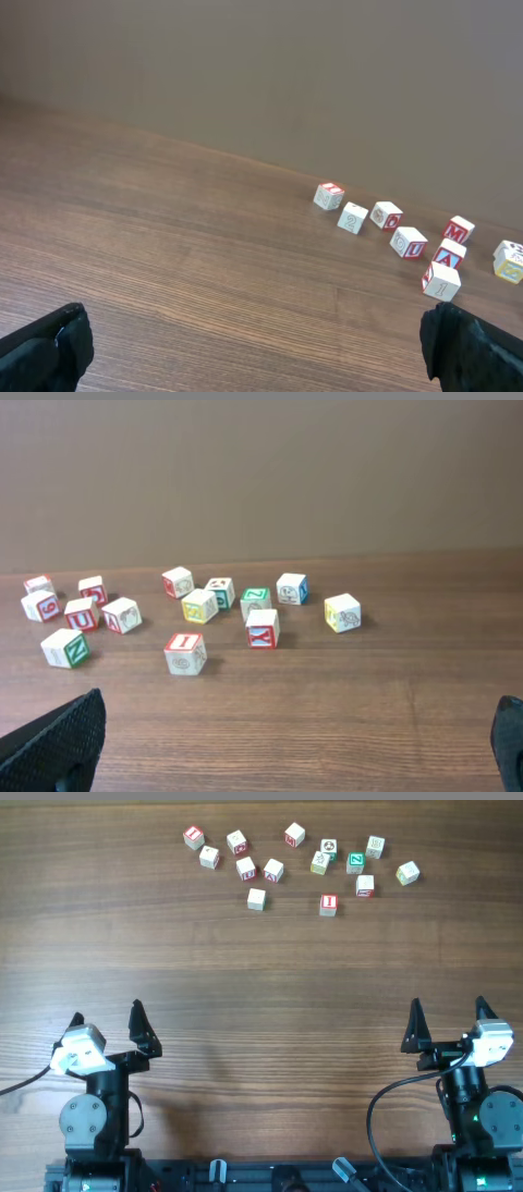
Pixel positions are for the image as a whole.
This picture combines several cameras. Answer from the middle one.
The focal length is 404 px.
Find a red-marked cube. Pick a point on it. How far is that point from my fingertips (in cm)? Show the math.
Where the fingertips would meet: pixel (297, 715), depth ≈ 9.5 cm
Red-marked cube: pixel (185, 653), depth ≈ 39.0 cm
Forward = object depth − fingertip depth = 39.0 − 9.5 = 29.5 cm
Right of the fingertips ≈ -11.0 cm
Down from the fingertips ≈ 4.8 cm
Total distance = √(forward² + right² + down²) = √(29.5² + (-11.0)² + 4.8²) = 31.8 cm
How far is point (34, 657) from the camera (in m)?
0.452
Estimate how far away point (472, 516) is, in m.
0.601
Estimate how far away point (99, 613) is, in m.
0.527
